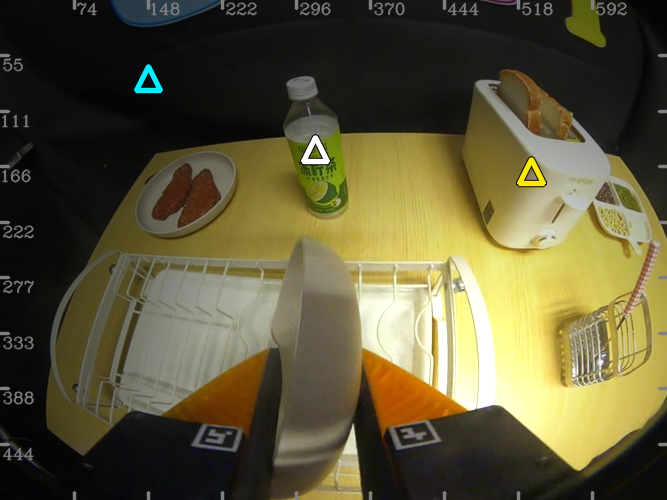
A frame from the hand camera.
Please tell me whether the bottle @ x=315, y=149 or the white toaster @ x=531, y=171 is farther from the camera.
The bottle.
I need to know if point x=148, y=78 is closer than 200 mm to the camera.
No.
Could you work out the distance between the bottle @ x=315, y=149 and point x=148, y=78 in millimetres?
About 472 mm.
